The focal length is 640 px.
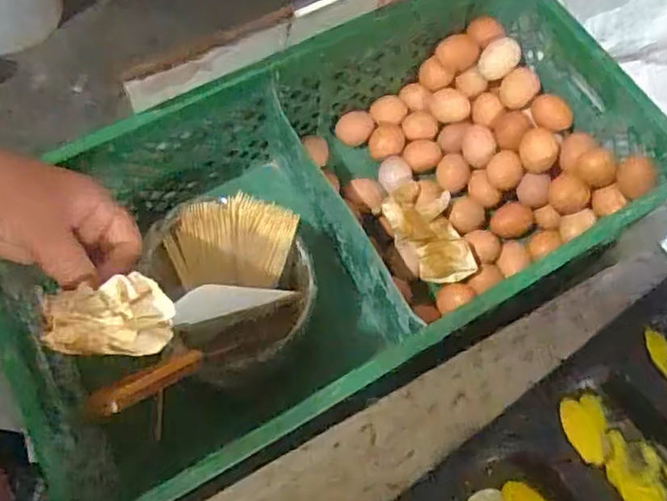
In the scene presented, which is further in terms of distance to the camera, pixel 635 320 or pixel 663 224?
pixel 663 224

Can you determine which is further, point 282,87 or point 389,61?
point 389,61

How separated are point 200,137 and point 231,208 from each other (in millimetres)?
95

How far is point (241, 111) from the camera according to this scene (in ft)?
2.24

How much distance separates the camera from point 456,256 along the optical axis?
69.9 cm

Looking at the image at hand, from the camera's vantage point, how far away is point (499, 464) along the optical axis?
19.86 inches

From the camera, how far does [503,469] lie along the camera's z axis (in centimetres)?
50.3

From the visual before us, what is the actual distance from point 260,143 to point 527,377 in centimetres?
40.0

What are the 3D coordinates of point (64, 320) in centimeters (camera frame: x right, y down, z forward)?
(-14.8, 3.7, 35.4)

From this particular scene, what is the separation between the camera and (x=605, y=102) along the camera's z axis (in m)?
0.71

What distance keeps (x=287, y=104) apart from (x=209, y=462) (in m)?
0.40

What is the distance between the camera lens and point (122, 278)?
35.5cm

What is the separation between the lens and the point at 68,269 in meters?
0.35

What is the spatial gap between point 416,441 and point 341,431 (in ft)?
0.19

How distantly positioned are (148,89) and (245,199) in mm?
143

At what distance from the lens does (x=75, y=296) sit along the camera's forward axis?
352mm

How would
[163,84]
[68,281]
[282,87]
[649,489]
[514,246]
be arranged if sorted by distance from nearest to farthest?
[68,281] → [649,489] → [163,84] → [282,87] → [514,246]

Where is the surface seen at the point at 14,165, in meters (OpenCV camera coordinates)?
(-0.187, -0.050, 0.369)

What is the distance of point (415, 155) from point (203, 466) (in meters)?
0.47

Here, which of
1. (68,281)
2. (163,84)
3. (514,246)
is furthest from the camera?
(514,246)

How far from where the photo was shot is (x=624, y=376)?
52.9cm

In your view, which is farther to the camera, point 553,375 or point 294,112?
point 294,112

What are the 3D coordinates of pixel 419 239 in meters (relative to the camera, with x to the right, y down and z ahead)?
(0.094, -0.013, 0.710)
